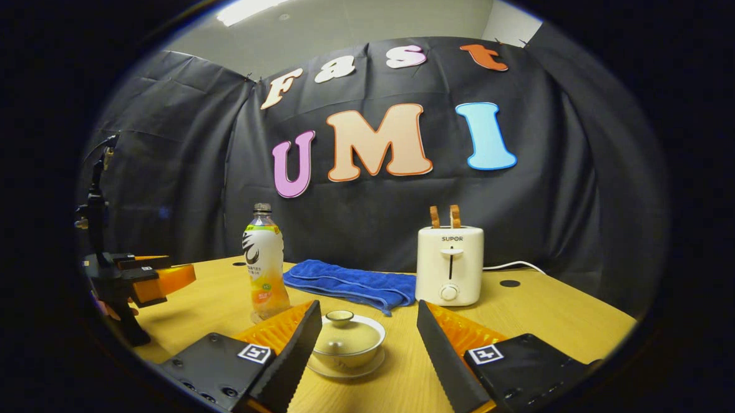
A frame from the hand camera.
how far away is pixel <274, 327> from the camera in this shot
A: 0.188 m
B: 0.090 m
B
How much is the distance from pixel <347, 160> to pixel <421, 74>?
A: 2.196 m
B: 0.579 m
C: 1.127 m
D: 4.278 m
B
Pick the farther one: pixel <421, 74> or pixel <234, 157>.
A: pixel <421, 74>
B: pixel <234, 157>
B
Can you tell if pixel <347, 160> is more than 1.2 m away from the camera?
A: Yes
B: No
B
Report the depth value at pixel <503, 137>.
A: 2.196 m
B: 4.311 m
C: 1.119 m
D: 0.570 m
D
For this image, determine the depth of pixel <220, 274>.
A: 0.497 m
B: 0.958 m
A
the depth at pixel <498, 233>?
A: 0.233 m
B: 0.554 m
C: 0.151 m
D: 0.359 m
B
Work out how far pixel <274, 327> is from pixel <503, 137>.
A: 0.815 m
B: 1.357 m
A
